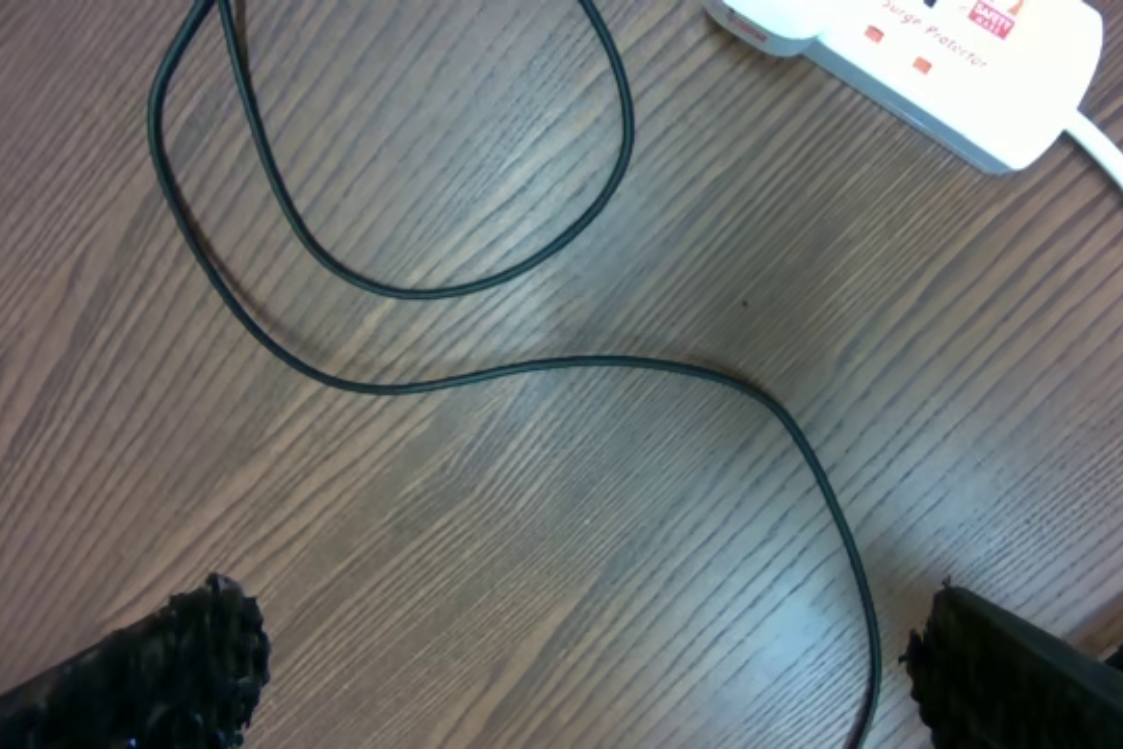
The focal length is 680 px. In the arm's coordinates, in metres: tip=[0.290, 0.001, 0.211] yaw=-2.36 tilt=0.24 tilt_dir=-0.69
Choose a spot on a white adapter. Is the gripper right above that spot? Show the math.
White adapter: pixel (978, 65)
Where the gripper would land: (616, 360)
Offset right in the image ≈ 0.139 m
Offset up in the image ≈ 0.121 m
Image right, in the arm's axes = (cos(yaw), sin(yaw)) = (cos(-2.36), sin(-2.36)) = (-0.710, -0.704)
Image up, in the arm's axes = (-sin(yaw), cos(yaw)) = (0.704, -0.710)
Move = offset right × image right + offset up × image up = 0.139 × (-0.710, -0.704) + 0.121 × (0.704, -0.710) = (-0.014, -0.184) m
New position = tip + move = (0.290, 0.001) + (-0.014, -0.184) = (0.276, -0.183) m
Length of the move = √((-0.014)² + (-0.184)²) = 0.185 m
Lined up (within 0.02 m)? 0.185 ≥ 0.02, so no
